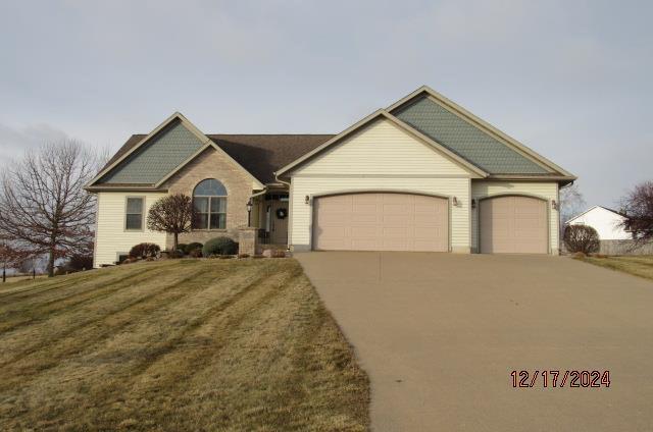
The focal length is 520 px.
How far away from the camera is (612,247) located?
35469 mm

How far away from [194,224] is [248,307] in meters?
11.2

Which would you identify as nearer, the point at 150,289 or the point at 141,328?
the point at 141,328

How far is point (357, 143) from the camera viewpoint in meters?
19.5

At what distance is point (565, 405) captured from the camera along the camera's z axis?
5.48 m

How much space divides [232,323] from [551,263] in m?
11.7

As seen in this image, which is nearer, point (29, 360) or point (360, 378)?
point (360, 378)

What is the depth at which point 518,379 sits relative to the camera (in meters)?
6.25

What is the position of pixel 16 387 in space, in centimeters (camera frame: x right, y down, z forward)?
(-385, 214, 641)

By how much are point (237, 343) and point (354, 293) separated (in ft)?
13.9

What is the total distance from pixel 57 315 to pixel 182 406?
639 cm

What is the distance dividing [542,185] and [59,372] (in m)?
18.6

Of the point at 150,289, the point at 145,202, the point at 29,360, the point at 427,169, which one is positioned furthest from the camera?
the point at 145,202

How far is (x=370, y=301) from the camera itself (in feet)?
35.8

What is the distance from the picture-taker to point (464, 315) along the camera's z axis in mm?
9711

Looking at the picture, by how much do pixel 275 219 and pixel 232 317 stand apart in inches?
545

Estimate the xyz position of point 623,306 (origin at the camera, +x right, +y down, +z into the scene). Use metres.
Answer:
(6.24, 1.89, 10.81)

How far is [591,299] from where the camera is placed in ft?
37.6

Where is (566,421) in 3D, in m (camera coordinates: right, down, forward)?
(2.36, 2.02, 5.06)

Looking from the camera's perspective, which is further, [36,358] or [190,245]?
[190,245]

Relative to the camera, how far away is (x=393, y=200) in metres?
19.2

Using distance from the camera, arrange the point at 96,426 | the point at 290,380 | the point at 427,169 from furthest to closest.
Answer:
the point at 427,169, the point at 290,380, the point at 96,426

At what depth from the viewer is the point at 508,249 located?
20.1 metres
